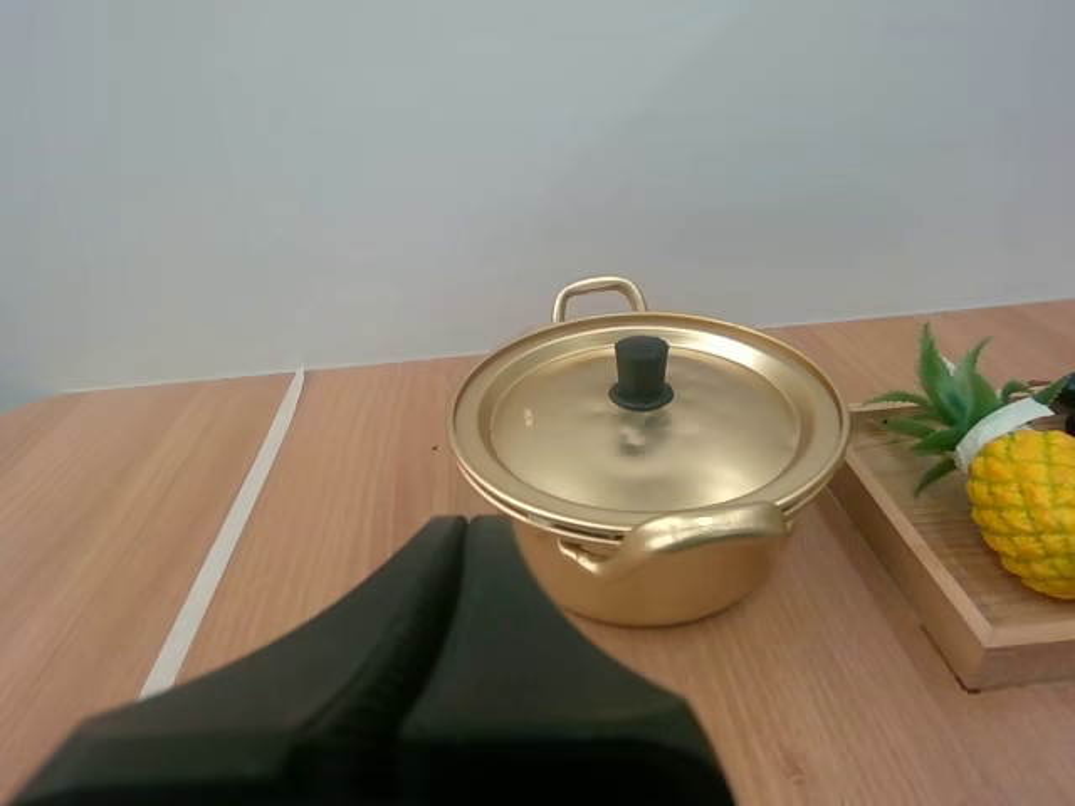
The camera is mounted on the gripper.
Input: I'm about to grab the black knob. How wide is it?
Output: Roughly 21 millimetres.
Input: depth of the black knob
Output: Roughly 274 millimetres.
